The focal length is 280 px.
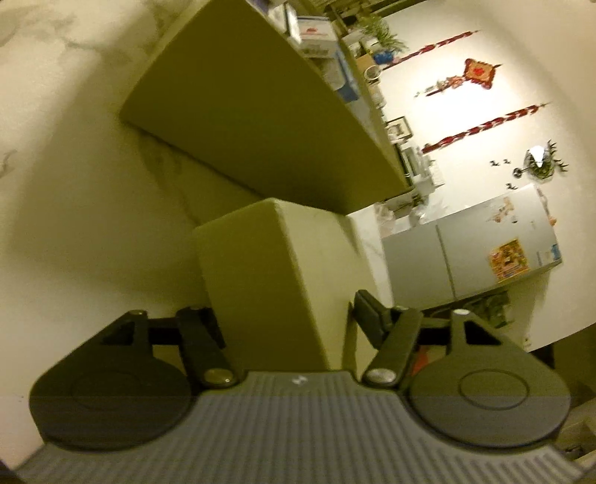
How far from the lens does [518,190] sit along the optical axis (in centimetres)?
119.5

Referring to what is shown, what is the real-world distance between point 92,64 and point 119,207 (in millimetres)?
110

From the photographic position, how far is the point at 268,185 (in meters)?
0.220

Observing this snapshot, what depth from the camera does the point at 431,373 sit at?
0.054 meters

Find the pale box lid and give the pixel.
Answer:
(275, 276)

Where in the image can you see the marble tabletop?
(56,186)

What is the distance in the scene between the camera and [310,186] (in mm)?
223

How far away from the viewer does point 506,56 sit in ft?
5.984

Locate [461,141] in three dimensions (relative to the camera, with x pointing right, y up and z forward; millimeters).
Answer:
(1386, 769, 2013)

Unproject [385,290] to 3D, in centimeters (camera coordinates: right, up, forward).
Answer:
(15.0, -10.6, 46.8)

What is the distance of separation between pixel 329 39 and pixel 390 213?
1.699 meters

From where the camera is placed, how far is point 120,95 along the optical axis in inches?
5.59

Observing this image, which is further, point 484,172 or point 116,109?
point 484,172

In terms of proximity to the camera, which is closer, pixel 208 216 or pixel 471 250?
pixel 208 216

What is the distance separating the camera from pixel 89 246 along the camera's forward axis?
4.32 inches

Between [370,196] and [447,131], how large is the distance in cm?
242.1

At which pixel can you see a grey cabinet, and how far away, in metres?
[473,256], 1.288 metres

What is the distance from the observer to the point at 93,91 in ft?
0.406

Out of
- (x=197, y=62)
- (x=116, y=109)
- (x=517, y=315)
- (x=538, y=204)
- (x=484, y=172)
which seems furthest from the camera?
(x=484, y=172)

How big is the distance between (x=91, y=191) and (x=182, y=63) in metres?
0.083
